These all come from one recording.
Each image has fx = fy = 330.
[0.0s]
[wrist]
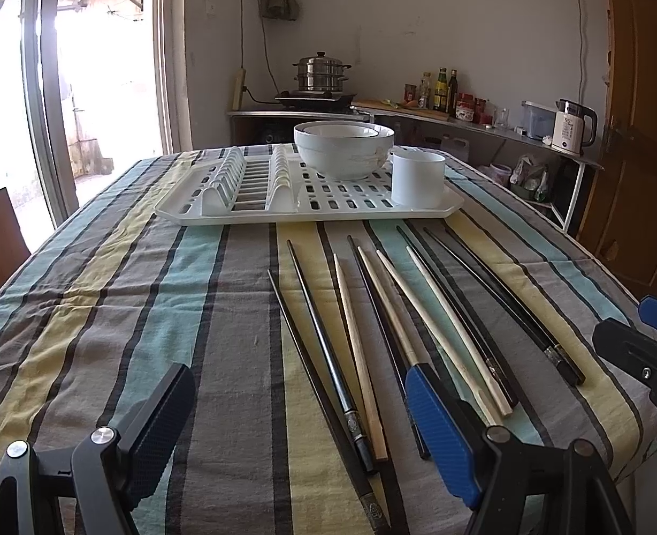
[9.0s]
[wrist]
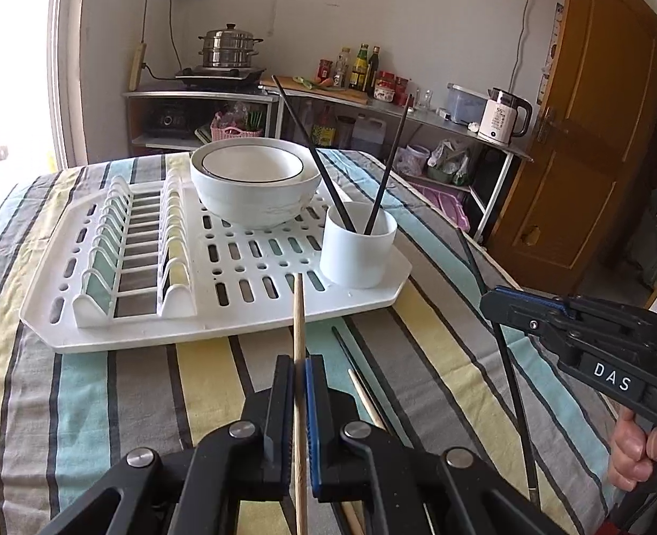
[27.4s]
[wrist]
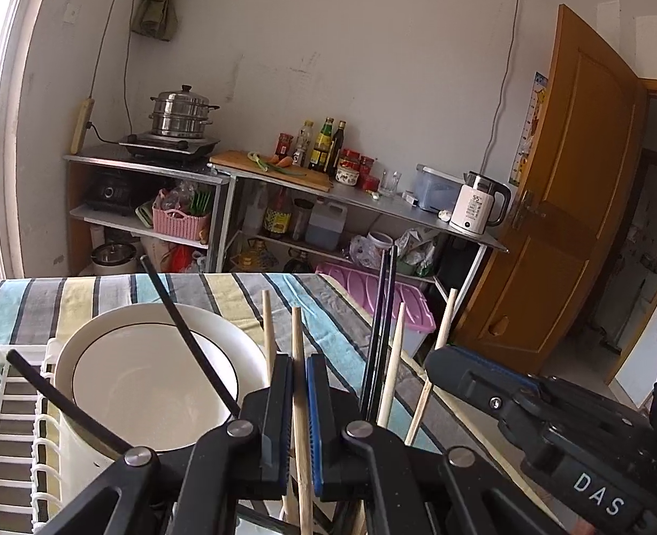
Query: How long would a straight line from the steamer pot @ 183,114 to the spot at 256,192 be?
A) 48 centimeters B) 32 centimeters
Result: A
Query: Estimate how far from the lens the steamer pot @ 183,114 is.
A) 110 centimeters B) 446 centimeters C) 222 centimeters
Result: A
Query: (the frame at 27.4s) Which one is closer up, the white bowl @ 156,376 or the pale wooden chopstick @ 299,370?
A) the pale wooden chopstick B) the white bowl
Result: A
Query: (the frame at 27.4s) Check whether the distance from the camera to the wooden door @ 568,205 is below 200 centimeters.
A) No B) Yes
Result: B
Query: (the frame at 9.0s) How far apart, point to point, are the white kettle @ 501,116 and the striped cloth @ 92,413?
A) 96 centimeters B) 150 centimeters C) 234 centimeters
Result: B
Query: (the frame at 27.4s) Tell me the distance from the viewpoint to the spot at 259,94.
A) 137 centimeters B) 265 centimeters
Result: A
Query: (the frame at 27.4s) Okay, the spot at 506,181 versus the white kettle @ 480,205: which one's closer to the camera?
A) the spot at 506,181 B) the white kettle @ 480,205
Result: B
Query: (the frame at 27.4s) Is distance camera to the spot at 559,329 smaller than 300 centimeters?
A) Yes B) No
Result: A
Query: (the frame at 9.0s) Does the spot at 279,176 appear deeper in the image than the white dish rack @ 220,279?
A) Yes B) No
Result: A
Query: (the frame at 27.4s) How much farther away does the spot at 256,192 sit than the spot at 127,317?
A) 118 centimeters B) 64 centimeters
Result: A
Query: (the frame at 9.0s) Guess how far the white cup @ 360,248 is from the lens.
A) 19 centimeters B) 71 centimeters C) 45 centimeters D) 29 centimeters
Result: D
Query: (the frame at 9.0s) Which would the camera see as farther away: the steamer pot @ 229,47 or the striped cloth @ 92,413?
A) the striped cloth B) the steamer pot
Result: B
